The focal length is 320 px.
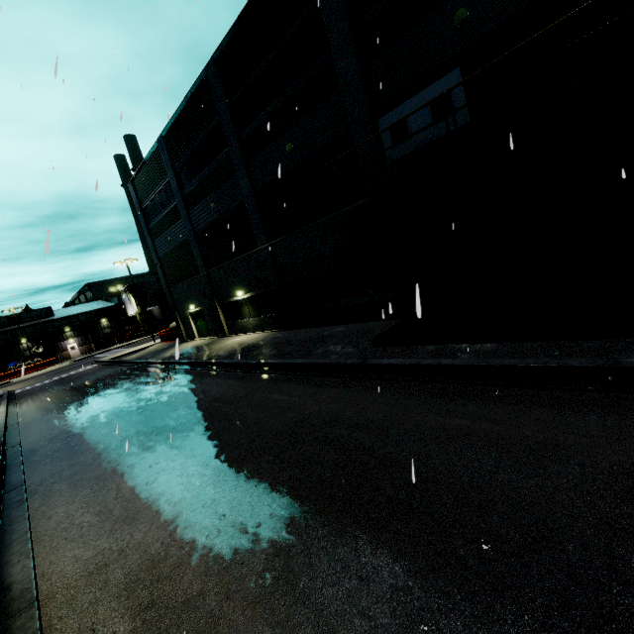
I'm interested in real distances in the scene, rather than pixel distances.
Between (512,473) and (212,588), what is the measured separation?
3653mm

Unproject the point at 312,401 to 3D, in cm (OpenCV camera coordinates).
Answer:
(-11, 204, 765)

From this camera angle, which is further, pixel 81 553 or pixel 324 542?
pixel 81 553

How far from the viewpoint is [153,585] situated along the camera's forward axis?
366cm

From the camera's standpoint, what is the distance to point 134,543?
4.47 m

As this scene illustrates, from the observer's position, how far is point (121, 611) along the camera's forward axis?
136 inches

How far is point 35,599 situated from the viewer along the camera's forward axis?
386cm

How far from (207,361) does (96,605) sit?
1219cm

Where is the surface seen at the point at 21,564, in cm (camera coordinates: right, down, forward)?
(-429, 359, 460)

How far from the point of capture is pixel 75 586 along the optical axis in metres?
3.98

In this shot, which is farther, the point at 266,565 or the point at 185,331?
the point at 185,331

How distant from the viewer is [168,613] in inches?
129

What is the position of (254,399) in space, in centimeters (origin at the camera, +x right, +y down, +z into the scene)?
(-178, 234, 895)

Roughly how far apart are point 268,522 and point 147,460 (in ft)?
14.1

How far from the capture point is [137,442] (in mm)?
8258

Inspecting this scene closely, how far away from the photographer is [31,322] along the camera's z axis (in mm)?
56688

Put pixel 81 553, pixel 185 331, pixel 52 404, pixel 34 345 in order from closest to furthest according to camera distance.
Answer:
pixel 81 553 < pixel 52 404 < pixel 185 331 < pixel 34 345

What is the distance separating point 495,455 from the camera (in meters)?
4.18

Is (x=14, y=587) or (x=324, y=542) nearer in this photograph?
(x=324, y=542)

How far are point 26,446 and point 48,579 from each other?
9105 mm

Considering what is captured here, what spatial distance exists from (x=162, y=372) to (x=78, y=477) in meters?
10.7

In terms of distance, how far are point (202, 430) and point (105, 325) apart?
67.4 m

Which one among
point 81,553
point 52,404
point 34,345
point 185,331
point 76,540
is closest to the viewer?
point 81,553
